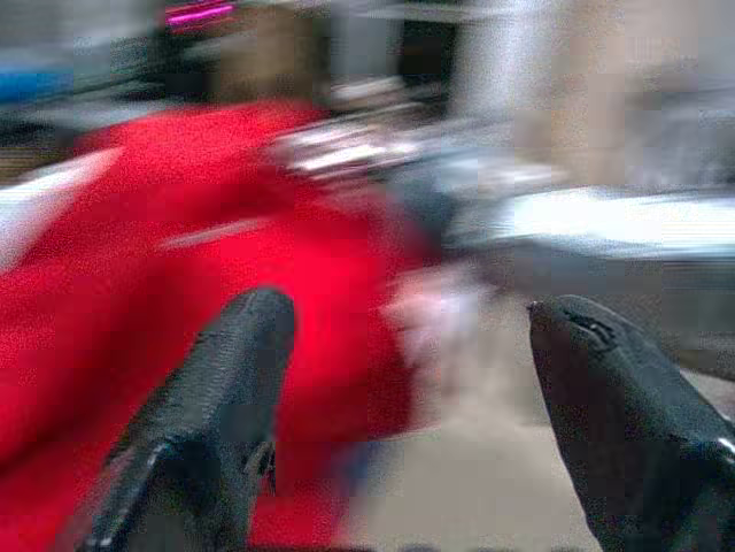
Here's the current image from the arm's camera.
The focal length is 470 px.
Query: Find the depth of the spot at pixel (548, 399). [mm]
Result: 92
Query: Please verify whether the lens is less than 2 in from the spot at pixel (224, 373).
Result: no
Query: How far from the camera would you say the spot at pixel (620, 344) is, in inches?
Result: 2.9
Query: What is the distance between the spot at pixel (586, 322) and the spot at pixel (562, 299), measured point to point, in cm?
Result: 1.0
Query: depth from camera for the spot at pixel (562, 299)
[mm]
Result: 91
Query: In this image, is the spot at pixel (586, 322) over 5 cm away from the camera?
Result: yes
